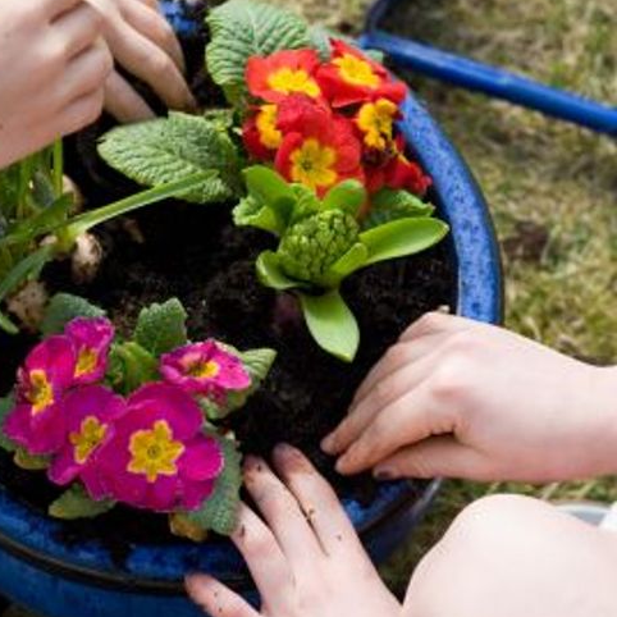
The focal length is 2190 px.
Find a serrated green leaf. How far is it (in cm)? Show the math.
Location: (176, 155)
Edge pixels: (101, 140), (238, 168)
Size in the image = sqrt((238 - 101)**2 + (168 - 140)**2) = 140 px
Actual size ~ 6.4 cm
Depth = focal length * actual size / size in the image = 2190 * 6.4 / 140 = 100.1 cm
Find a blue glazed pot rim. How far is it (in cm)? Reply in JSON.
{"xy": [150, 558], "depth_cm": 95.8}
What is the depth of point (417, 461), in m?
0.978
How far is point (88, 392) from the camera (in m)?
0.944
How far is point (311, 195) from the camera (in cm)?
97.1
